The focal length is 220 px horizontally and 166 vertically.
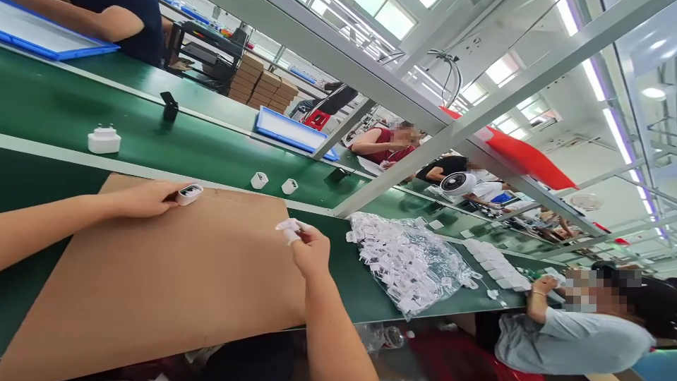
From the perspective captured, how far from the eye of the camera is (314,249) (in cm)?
37.9

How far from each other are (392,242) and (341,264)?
0.744ft

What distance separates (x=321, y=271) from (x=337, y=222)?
1.253 feet

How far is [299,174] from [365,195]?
388mm

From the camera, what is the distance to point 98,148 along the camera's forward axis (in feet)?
1.271

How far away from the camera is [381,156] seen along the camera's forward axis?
1.614 meters

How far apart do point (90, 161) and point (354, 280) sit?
0.671m

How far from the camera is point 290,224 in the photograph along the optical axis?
40.4 cm

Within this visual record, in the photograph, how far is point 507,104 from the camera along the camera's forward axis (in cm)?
48.9

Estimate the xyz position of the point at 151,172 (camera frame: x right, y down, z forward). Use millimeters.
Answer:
(-381, -48, 403)

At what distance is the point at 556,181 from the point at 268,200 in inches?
32.80

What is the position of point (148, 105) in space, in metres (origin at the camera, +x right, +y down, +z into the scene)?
(-0.605, -0.357, 0.632)

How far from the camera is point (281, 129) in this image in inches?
39.76

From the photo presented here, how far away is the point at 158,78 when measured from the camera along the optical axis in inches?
33.29

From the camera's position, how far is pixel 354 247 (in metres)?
0.653

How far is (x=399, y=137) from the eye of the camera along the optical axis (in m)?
1.604

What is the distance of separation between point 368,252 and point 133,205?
56.4 centimetres

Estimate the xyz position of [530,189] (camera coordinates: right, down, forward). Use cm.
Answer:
(75.2, -0.4, 98.9)
